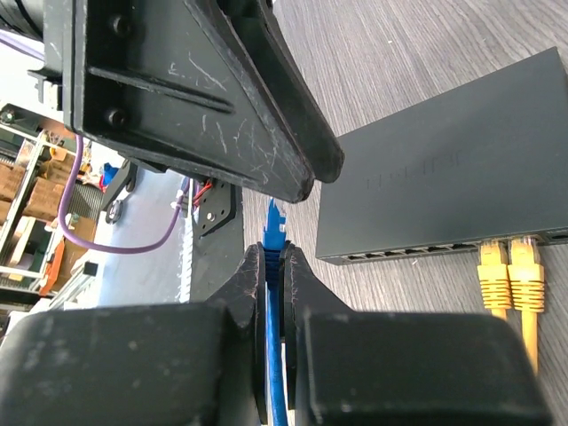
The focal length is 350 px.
Tell me the distance from the viewpoint to pixel (400, 112).
24.0 centimetres
Compute the depth difference, pixel (470, 152) minus pixel (132, 91).
6.9 centimetres
For this image, determine the depth of the switch located at (444, 173).
20.1 centimetres
Tell me the distance from the camera to pixel (527, 210).
16.3 centimetres
Need the closer of pixel (137, 131) and pixel (515, 258) to the camera.
Pixel (137, 131)
Is pixel (90, 295) less than 200 centimetres out from the lens?
Yes
